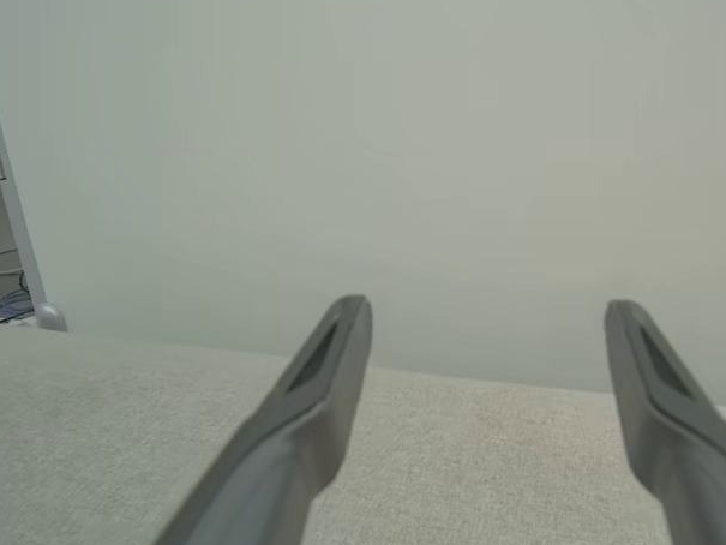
Operator: Distance, the surface at (555, 497) to the surface at (12, 66)?
Robot: 806 millimeters
Operator: Distance, the surface at (707, 371) to the surface at (155, 309)?
Robot: 711 millimeters
Operator: Distance, the surface at (451, 327) to the surface at (715, 70)?
Robot: 393 millimeters
